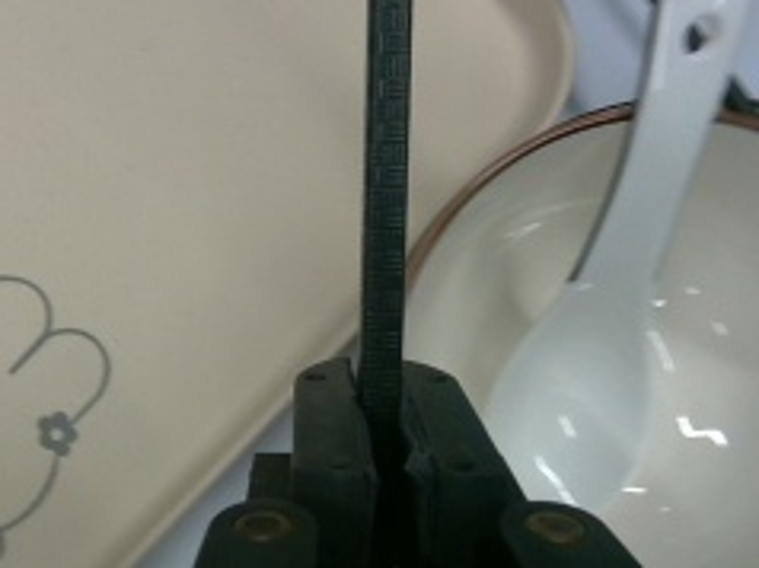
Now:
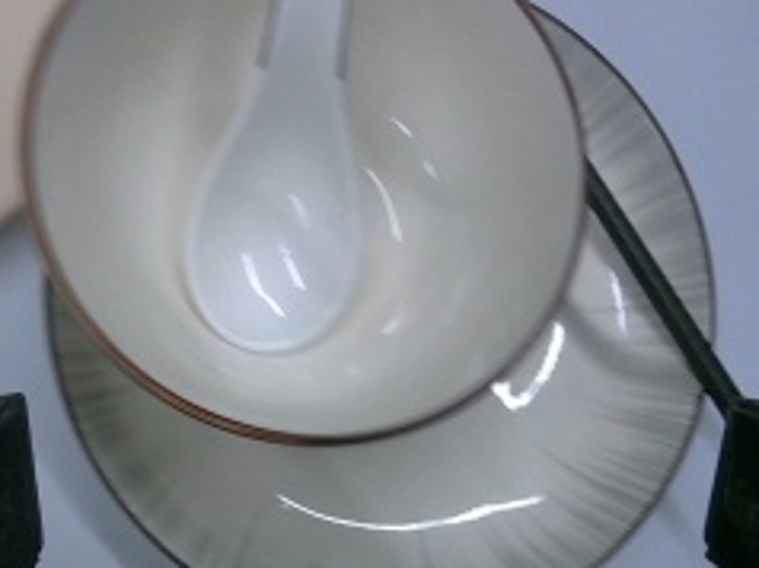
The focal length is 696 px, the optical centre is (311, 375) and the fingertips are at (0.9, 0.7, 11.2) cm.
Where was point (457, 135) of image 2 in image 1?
out of view
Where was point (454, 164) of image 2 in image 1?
[754, 327]
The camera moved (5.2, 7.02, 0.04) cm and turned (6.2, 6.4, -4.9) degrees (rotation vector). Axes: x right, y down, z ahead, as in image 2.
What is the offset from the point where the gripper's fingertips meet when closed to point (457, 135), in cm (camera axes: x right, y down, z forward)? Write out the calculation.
In image 1: out of view, so can't triangulate
Depth by eye ≈ 17.5 cm
Right of the camera = (x − centre x) × depth ÷ focal length = (457 − 311) × 17.5 ÷ 696 = 3.7 cm
Down from the camera = (y − centre y) × depth ÷ focal length = (135 − 375) × 17.5 ÷ 696 = -6.0 cm
From the fingertips = (right, down, depth) − fingertips = (3.7, -6.0, 17.5) − (0.9, 0.7, 11.2) = (2.8, -6.7, 6.3) cm
Between the fingers? no
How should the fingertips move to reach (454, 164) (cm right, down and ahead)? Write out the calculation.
In image 1: (754, 327)
Lens distortion: small
With the camera's turn undone = (754, 327) rotated by (-6.2, -6.4, 4.9) degrees = (651, 436)
Disparity in y = 436 − 164 = 272 px
Pixels from centre = 436 − 375 = 61 px
Depth = (focal length × move down − pixels from centre × move ahead) ÷ disparity = (696 × 7.02 − 61 × 0.04) ÷ 272 = (4885.92 − 2.44) ÷ 272 = 4883.48 ÷ 272 = 18.0 cm
Right of the camera = (x − centre x) × depth ÷ focal length = (454 − 311) × 18.0 ÷ 696 = 3.7 cm
Down from the camera = (y − centre y) × depth ÷ focal length = (164 − 375) × 18.0 ÷ 696 = -5.5 cm
From the fingertips = (right, down, depth) − fingertips = (3.7, -5.5, 18.0) − (0.9, 0.7, 11.2) = (2.8, -6.2, 6.8) cm
Between the fingers? no
